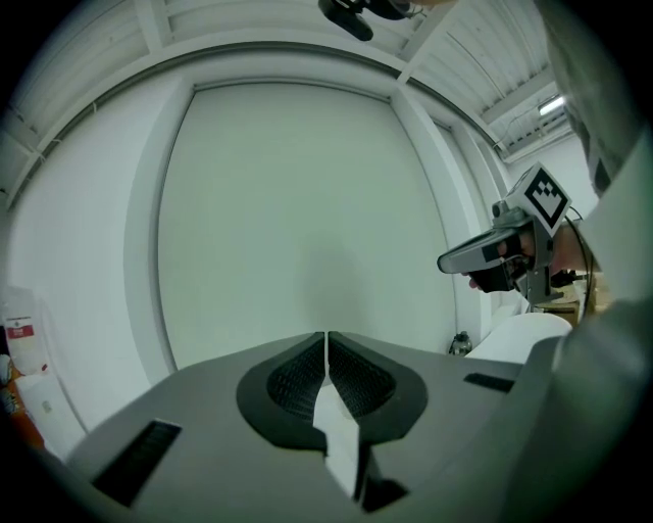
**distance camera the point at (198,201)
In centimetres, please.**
49.5 cm from the camera.

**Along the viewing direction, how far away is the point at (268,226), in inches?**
The point at (268,226) sits about 22.2 in away.

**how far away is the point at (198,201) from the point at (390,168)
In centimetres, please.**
Estimated: 100.5 cm.

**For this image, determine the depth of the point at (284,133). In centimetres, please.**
That's 63.9 cm.

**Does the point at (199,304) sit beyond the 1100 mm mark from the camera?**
No.

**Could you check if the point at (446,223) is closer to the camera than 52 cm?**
No.

